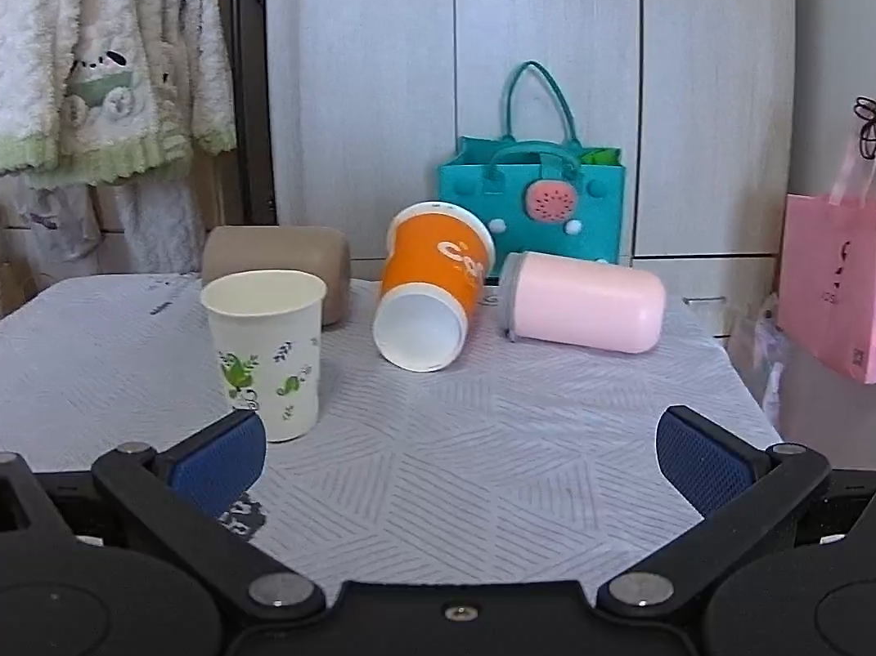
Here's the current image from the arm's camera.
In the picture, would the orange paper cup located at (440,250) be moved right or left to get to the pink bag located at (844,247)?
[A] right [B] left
A
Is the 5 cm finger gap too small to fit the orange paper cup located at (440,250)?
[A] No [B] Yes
B
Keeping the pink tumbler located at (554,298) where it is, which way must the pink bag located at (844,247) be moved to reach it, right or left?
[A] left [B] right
A
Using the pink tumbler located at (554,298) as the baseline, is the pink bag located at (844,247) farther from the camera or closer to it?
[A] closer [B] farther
B
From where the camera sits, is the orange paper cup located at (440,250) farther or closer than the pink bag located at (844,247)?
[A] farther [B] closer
B
